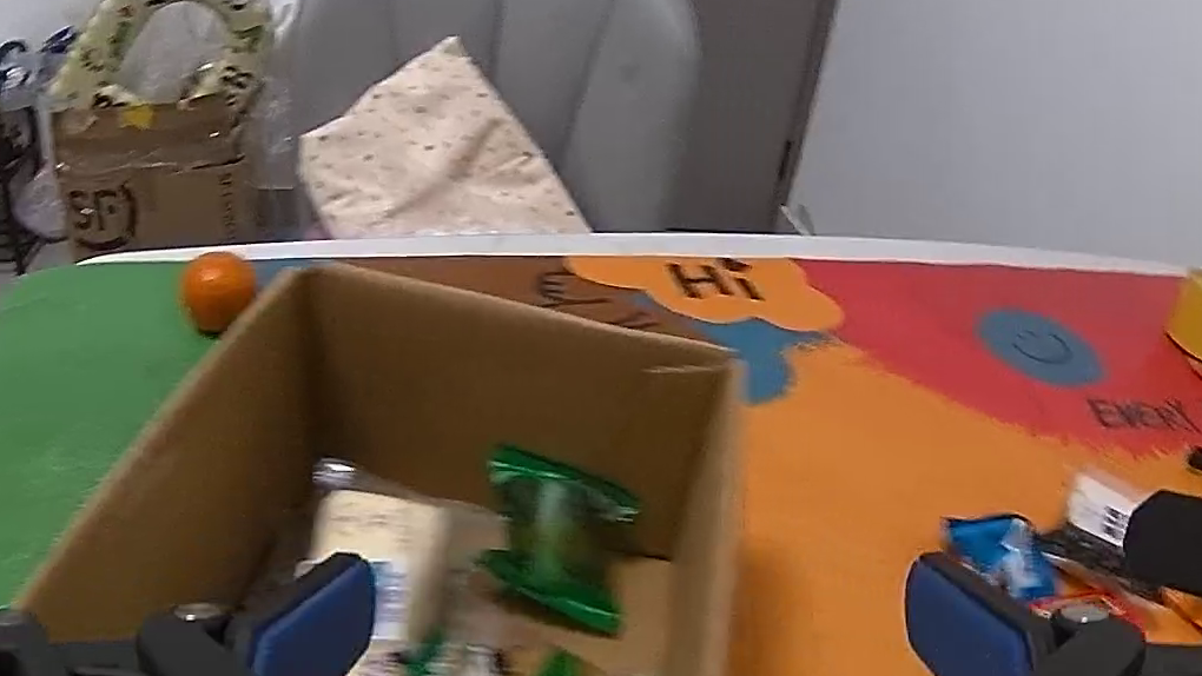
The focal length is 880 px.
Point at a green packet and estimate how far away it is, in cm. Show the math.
Location: (563, 511)
Endpoints: (544, 608), (567, 464)
Size in pixels = √((567 - 544)² + (608 - 464)²) = 146 px
Physical size ≈ 5.1 cm
Depth = focal length × physical size / size in pixels = 880 × 5.1 / 146 = 30.7 cm
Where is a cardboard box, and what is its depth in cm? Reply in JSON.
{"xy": [144, 176], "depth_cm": 147.8}
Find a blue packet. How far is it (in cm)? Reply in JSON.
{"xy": [1002, 543], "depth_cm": 34.7}
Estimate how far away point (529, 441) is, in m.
0.311
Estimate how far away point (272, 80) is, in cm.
153.5
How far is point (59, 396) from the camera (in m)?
0.355
